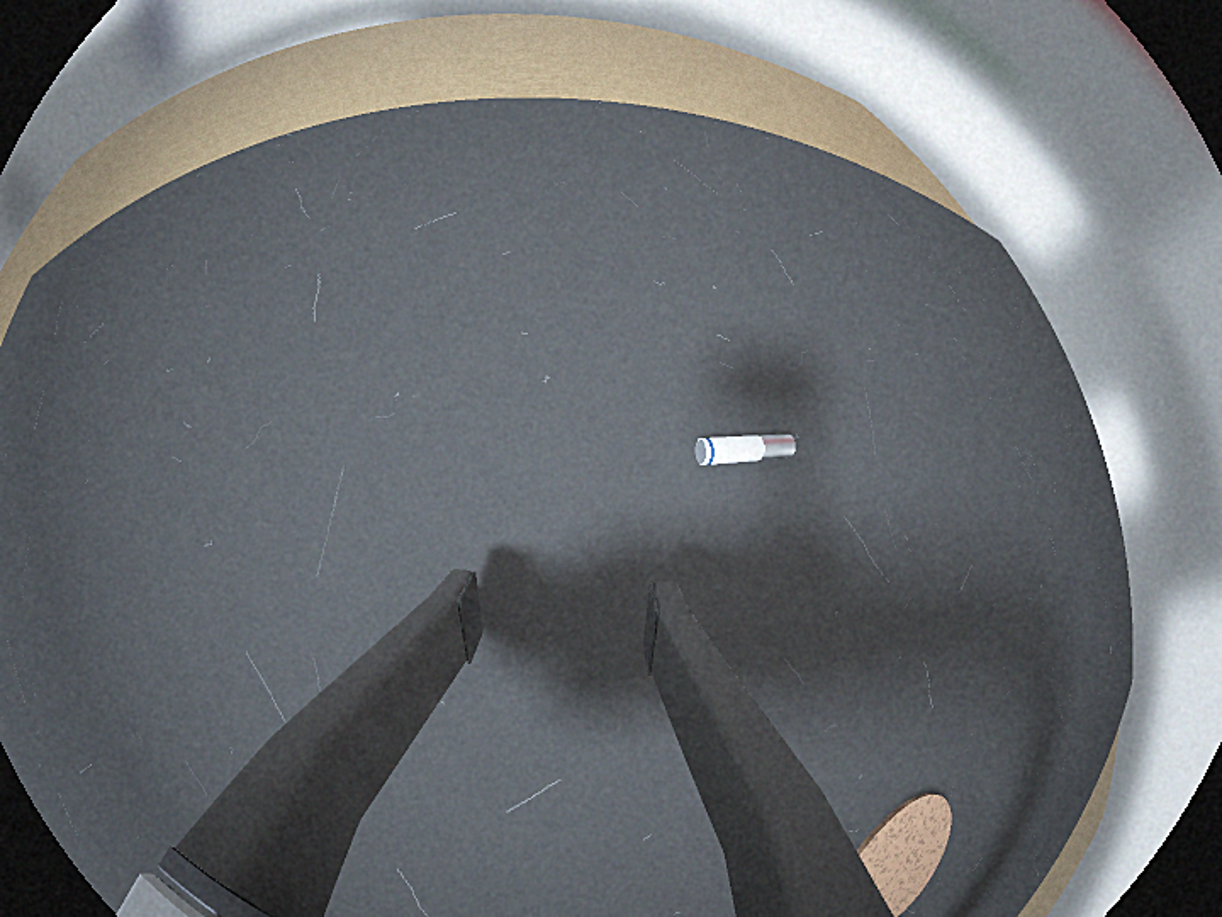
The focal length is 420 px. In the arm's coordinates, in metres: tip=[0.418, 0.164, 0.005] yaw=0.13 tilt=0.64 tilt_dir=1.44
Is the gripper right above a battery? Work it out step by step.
Battery: at (744, 449)
Going straight down, the gripper lands at: (556, 609)
Offset right in the image ≈ 0.069 m
Offset up in the image ≈ 0.062 m
Image right, in the arm's axes = (cos(yaw), sin(yaw)) = (cos(0.13), sin(0.13)) = (0.992, 0.130)
Image up, in the arm's axes = (-sin(yaw), cos(yaw)) = (-0.130, 0.992)
Move = offset right × image right + offset up × image up = 0.069 × (0.992, 0.130) + 0.062 × (-0.130, 0.992) = (0.060, 0.070) m
Target = tip + move = (0.418, 0.164) + (0.060, 0.070) = (0.478, 0.234) m
Length of the move = √(0.060² + 0.070²) = 0.092 m
Lined up (within 0.02 m)? 0.092 ≥ 0.02, so no
